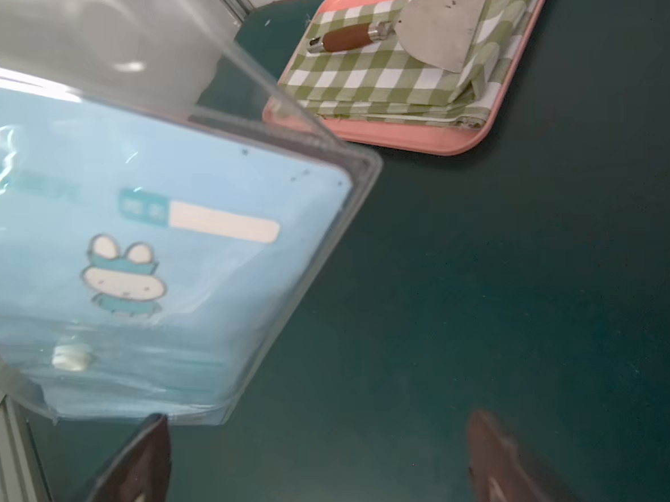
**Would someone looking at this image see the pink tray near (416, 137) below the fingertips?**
No.

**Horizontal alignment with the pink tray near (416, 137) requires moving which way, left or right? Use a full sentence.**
From the hand's current position, the pink tray is to the right.

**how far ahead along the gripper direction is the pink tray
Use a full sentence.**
Depth-wise, along the approach, the pink tray lies in front of the fingers by 0.303 m.

